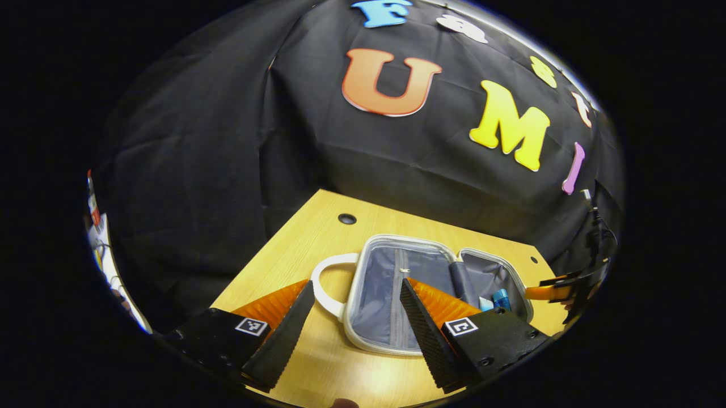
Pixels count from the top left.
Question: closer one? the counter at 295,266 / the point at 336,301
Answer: point at 336,301

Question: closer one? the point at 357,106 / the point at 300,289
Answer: point at 300,289

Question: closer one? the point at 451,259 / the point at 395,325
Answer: point at 395,325

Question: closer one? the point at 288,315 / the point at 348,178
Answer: point at 288,315

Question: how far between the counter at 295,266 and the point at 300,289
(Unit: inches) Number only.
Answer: 7.8

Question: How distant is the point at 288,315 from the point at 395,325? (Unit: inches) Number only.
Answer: 6.9

